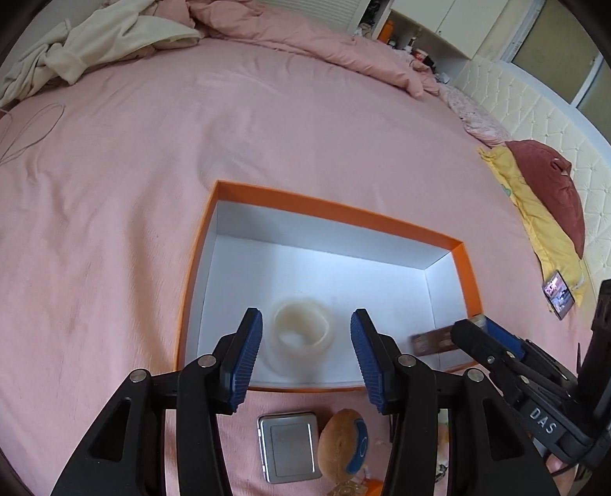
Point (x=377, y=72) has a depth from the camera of 67 centimeters.
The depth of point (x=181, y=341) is 10 centimeters.
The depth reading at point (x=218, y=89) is 35 centimeters.
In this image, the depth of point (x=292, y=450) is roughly 12 centimeters.
